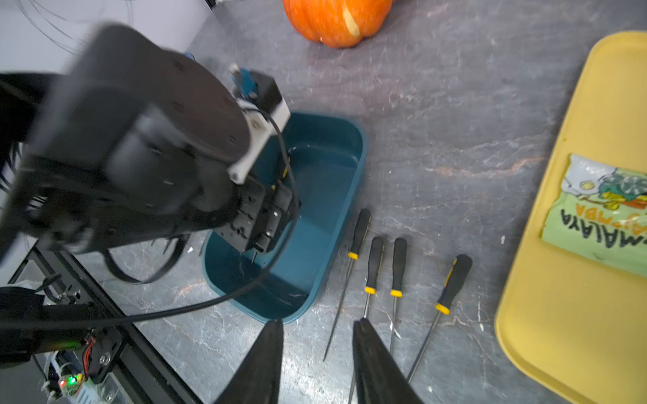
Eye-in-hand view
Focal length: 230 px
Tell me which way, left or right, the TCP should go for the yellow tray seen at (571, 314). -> right
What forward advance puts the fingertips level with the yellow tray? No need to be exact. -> about 8 cm
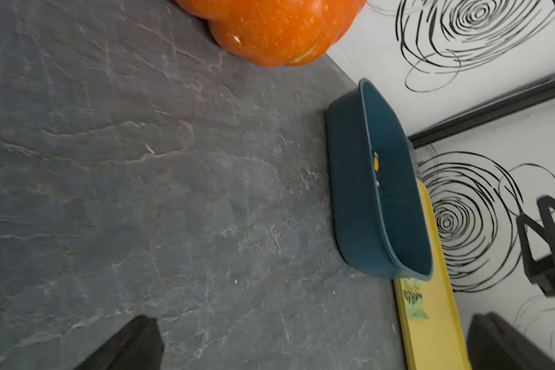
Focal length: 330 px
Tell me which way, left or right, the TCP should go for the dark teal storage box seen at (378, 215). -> right
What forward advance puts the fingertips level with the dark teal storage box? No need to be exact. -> about 22 cm
